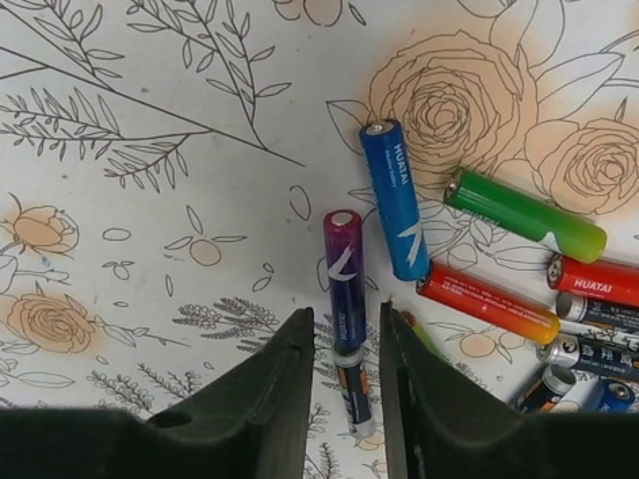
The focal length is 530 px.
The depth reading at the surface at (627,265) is 14.4cm.
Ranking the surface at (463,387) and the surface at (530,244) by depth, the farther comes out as the surface at (530,244).
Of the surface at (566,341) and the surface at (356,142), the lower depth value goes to the surface at (356,142).
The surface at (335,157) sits 13.4cm from the camera.
